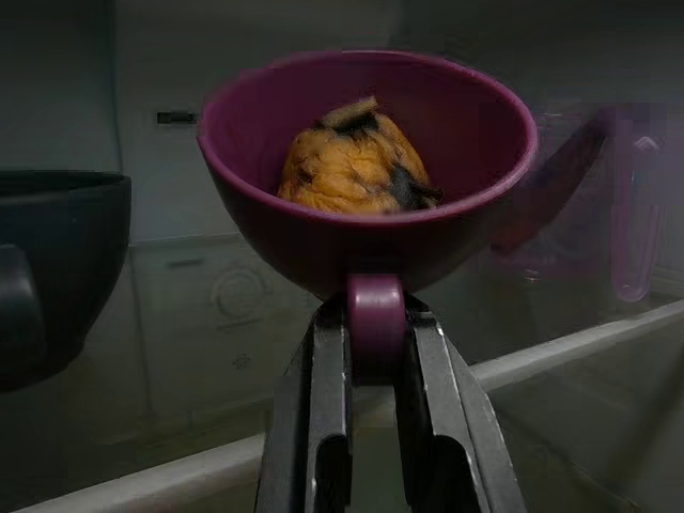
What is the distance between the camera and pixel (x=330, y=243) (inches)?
I'd say 3.6 inches.
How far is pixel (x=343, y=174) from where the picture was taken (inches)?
5.2 inches from the camera.
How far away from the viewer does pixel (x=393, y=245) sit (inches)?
It's about 3.5 inches away.
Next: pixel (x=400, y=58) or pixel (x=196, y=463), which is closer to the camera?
That would be pixel (x=196, y=463).
